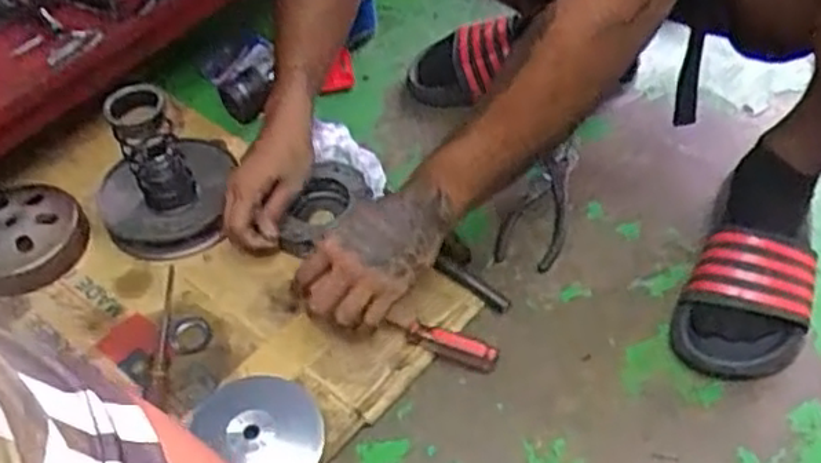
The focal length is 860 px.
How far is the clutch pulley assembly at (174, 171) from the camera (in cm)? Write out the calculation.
Edge pixels: (151, 83), (151, 260)
Physical size: about 18.4 cm
Size in pixels = 260 - 83 = 177 px
Depth = focal length * physical size / size in pixels = 860 * 18.4 / 177 = 89.4 cm
